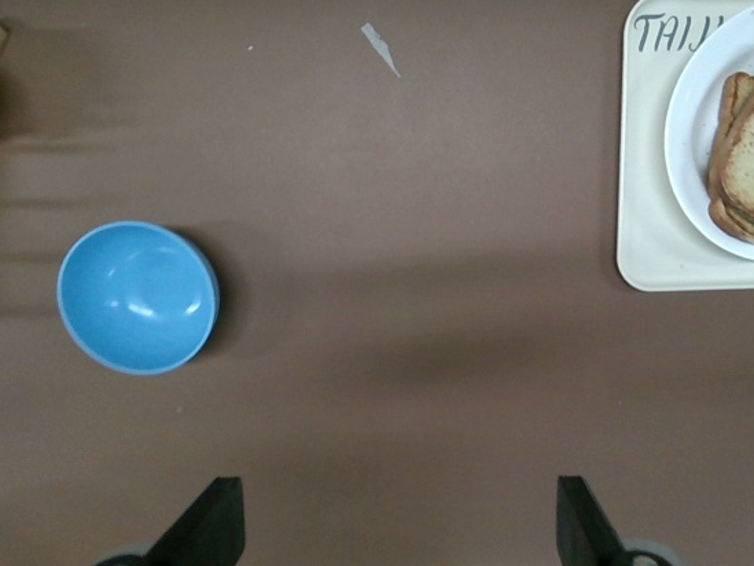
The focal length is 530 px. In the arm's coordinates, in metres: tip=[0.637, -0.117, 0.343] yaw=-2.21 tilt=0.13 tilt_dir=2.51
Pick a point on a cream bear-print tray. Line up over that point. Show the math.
Cream bear-print tray: pixel (651, 225)
Where the gripper would land: (424, 273)
Error right in the picture ≈ 0.216 m
Error up in the picture ≈ 0.041 m
Picture right, in the arm's axes = (cos(yaw), sin(yaw)) = (cos(-2.21), sin(-2.21)) = (-0.597, -0.803)
Picture up, in the arm's axes = (-sin(yaw), cos(yaw)) = (0.803, -0.597)
Move = error right · picture right + error up · picture up = 0.216 · (-0.597, -0.803) + 0.041 · (0.803, -0.597) = (-0.096, -0.198) m
Goal = tip + move = (0.637, -0.117) + (-0.096, -0.198) = (0.541, -0.315) m
Length of the move = √((-0.096)² + (-0.198)²) = 0.220 m
Lined up before moving (within 0.02 m)? 0.220 ≥ 0.02, so no
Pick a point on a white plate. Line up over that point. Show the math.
White plate: pixel (692, 131)
Where the gripper would land: (424, 273)
Error right in the picture ≈ 0.243 m
Error up in the picture ≈ 0.127 m
Picture right, in the arm's axes = (cos(yaw), sin(yaw)) = (cos(-2.21), sin(-2.21)) = (-0.597, -0.803)
Picture up, in the arm's axes = (-sin(yaw), cos(yaw)) = (0.803, -0.597)
Move = error right · picture right + error up · picture up = 0.243 · (-0.597, -0.803) + 0.127 · (0.803, -0.597) = (-0.043, -0.271) m
Goal = tip + move = (0.637, -0.117) + (-0.043, -0.271) = (0.594, -0.388) m
Length of the move = √((-0.043)² + (-0.271)²) = 0.274 m
Lined up before moving (within 0.02 m)? 0.274 ≥ 0.02, so no
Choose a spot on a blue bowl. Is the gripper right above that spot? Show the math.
Blue bowl: pixel (136, 296)
Where the gripper would land: (424, 273)
Error right in the picture ≈ -0.269 m
Error up in the picture ≈ -0.013 m
Picture right, in the arm's axes = (cos(yaw), sin(yaw)) = (cos(-2.21), sin(-2.21)) = (-0.597, -0.803)
Picture up, in the arm's axes = (-sin(yaw), cos(yaw)) = (0.803, -0.597)
Move = error right · picture right + error up · picture up = -0.269 · (-0.597, -0.803) + (-0.013) · (0.803, -0.597) = (0.150, 0.224) m
Goal = tip + move = (0.637, -0.117) + (0.150, 0.224) = (0.787, 0.107) m
Length of the move = √(0.150² + 0.224²) = 0.270 m
Lined up (within 0.02 m)? 0.270 ≥ 0.02, so no
